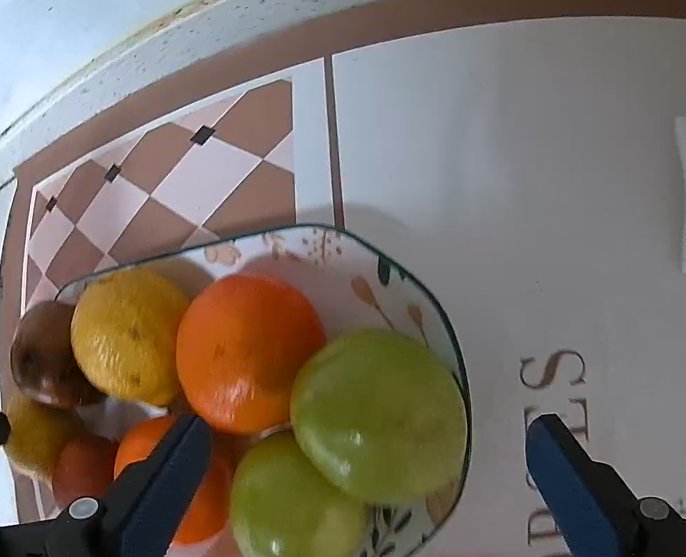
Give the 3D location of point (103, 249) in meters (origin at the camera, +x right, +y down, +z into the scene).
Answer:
(-0.163, -0.021, 0.261)

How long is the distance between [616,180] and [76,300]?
11.87 inches

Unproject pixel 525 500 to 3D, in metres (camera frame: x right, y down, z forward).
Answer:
(0.078, 0.095, 0.156)

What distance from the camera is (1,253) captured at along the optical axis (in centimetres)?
32.1

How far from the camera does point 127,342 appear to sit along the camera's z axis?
6.37 inches

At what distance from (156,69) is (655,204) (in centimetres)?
31.1

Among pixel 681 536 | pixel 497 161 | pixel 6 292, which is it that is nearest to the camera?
pixel 681 536

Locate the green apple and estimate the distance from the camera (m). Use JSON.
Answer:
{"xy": [381, 416], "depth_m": 0.115}

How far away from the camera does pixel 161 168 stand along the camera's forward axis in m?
0.25

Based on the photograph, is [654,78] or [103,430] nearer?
[654,78]

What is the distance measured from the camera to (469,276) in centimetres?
18.1

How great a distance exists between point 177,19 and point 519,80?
20.3 centimetres

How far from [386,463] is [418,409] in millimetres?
19

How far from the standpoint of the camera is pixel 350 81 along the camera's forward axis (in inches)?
8.58

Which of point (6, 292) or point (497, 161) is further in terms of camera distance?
point (6, 292)

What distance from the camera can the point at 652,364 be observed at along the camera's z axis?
148mm

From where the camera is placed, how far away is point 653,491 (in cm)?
13.6

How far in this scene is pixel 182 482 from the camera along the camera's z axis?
0.297ft
